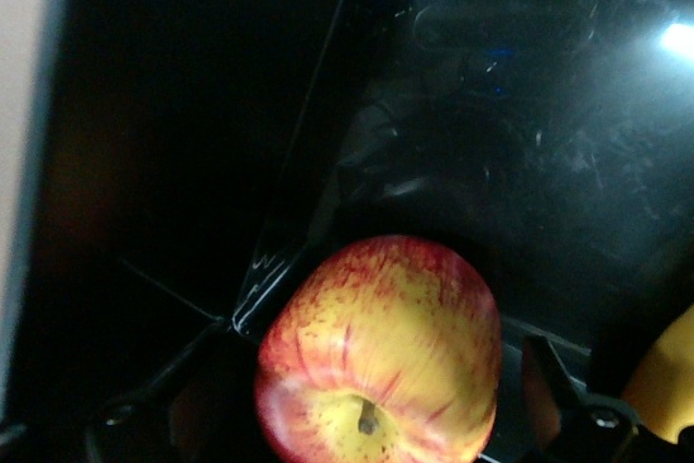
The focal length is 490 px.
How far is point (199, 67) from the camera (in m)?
0.105
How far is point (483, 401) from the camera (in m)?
0.122
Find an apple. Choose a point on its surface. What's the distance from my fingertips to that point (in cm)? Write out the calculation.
Where the fingertips would meet: pixel (377, 362), depth ≈ 16.4 cm
Apple: pixel (377, 375), depth ≈ 11.7 cm
Forward = object depth − fingertip depth = 11.7 − 16.4 = -4.7 cm
Right of the fingertips ≈ 0.3 cm
Down from the fingertips ≈ -1.5 cm
Distance = √(forward² + right² + down²) = √((-4.7)² + 0.3² + (-1.5)²) = 4.9 cm
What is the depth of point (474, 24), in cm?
15.3
